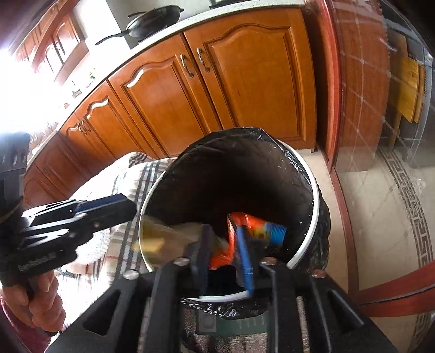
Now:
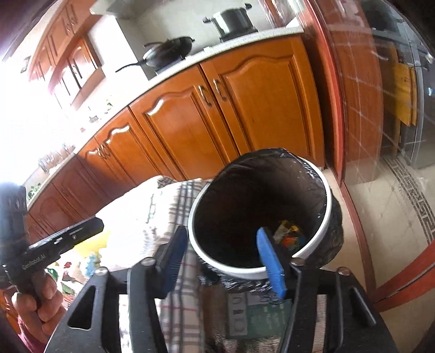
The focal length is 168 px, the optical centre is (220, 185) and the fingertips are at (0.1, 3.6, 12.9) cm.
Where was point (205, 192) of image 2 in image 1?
[162, 178]
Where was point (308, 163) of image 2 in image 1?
[293, 151]
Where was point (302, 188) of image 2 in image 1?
[283, 179]
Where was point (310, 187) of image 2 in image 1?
[293, 182]
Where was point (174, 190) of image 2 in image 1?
[137, 173]
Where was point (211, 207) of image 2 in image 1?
[173, 195]
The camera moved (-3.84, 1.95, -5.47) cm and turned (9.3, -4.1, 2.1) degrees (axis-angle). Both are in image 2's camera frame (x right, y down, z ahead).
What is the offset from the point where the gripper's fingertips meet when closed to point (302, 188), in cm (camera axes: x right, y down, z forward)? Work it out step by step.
Same point in image 1: (283, 179)
Lens distortion: small
With the camera's turn undone = (283, 179) rotated by (-9.3, 4.1, -2.1) degrees = (298, 204)
Shift in y = 204 - 188 = 16 px
Pixels from centre = 204 - 185 = 19 px
Depth = (focal length * move down - pixels from centre * move ahead) / shift = (168 * 1.95 - 19 * (-5.47)) / 16 = (327.6 - (-103.93)) / 16 = 431.53 / 16 = 27.0 cm
Right of the camera ≈ 14.2 cm
Down from the camera ≈ 0.5 cm
Offset = (right, down, depth) - fingertips = (14.2, 0.5, 27.0) - (0.1, 3.6, 12.9) = (14.1, -3.1, 14.1) cm
Between the fingers? no
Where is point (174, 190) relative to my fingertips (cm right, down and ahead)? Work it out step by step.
Same point in image 1: (137, 173)
Lens distortion: too large to triangulate
Depth ≈ 36.8 cm
Right of the camera ≈ -10.4 cm
Down from the camera ≈ 1.1 cm
Offset = (right, down, depth) - fingertips = (-10.4, 1.1, 36.8) - (0.1, 3.6, 12.9) = (-10.5, -2.5, 23.9) cm
Between the fingers? no
